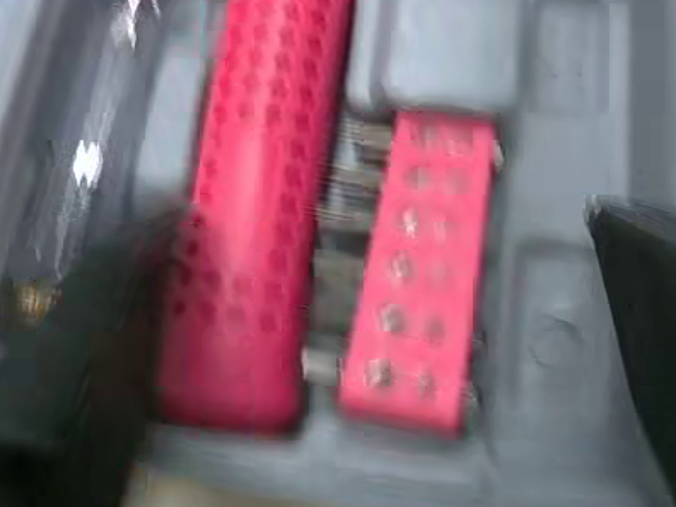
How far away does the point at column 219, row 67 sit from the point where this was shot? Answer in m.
Estimated at 0.109 metres.
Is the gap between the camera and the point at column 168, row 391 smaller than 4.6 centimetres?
No.
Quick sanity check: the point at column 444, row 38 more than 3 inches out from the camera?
Yes.
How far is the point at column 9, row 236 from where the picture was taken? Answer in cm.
Roughly 10.6 centimetres from the viewpoint.
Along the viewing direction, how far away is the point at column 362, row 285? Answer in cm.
Roughly 9.9 centimetres from the viewpoint.
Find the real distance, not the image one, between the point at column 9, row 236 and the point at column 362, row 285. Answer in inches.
I get 2.2 inches.
